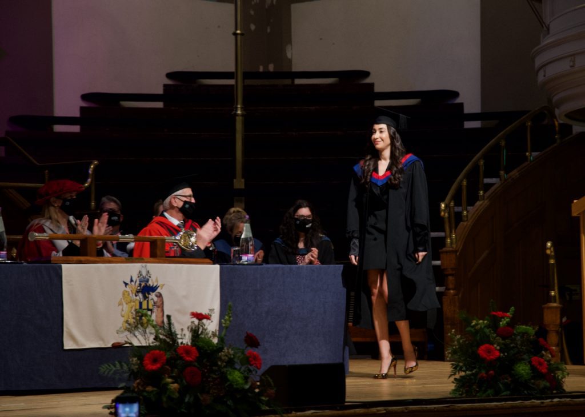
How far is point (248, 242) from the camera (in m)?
9.66
